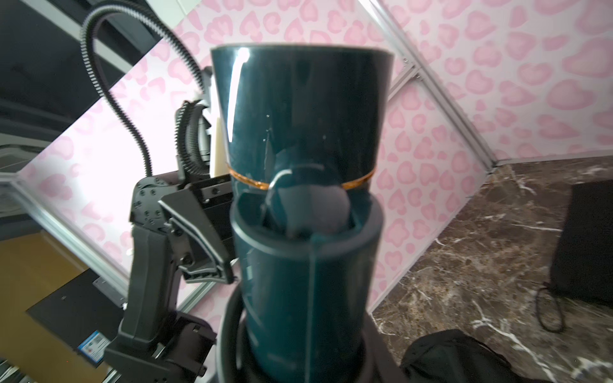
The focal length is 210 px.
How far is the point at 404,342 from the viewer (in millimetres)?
489

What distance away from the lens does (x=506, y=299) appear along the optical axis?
15.80 inches

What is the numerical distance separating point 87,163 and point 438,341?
2.959 ft

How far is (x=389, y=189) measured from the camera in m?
0.705

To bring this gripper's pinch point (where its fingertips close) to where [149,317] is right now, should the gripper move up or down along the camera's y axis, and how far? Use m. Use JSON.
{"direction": "down", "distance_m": 0.109}

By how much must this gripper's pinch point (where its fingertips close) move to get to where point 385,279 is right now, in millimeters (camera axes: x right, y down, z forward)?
(270, 222, 621)

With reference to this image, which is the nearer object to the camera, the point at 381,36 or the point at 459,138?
the point at 381,36

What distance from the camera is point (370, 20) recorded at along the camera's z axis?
0.662m

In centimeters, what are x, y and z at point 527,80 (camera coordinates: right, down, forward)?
(51.9, -24.3, 49.8)

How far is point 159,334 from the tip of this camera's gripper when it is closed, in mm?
328

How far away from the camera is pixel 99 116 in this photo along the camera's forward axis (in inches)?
23.08

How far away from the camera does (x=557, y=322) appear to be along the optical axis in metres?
0.330

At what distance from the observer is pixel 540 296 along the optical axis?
36.8 centimetres

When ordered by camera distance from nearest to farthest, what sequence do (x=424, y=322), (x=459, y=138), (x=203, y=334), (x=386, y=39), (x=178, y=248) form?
(x=178, y=248)
(x=203, y=334)
(x=424, y=322)
(x=386, y=39)
(x=459, y=138)

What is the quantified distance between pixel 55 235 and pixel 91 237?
0.068 metres

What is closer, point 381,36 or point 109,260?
point 109,260

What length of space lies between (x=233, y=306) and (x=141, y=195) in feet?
0.779

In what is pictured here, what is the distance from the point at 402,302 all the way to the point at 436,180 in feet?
1.281

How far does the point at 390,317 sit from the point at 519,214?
383 millimetres

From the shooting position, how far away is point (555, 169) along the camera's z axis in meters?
0.512

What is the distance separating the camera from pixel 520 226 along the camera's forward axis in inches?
18.88

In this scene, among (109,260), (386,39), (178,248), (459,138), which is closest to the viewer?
(178,248)

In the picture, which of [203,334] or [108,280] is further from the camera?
[108,280]

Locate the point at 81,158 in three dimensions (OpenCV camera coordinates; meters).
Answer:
(-0.608, -0.085, 0.584)

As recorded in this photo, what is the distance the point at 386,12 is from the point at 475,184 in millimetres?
595

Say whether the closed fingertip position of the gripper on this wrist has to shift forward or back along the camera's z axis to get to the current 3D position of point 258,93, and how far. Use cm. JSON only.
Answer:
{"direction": "back", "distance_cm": 4.2}

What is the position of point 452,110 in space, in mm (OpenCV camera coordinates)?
(472, -243, 683)
